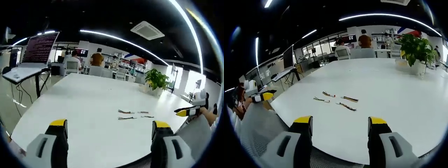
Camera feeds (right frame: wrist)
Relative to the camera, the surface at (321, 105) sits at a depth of 30.7 centimetres.
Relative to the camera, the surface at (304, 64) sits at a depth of 463.6 centimetres.
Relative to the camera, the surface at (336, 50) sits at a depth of 238.0 centimetres.
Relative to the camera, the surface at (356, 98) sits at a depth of 30.4 centimetres.
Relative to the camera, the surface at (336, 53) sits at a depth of 246.7 centimetres.
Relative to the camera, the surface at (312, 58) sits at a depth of 514.7 centimetres.
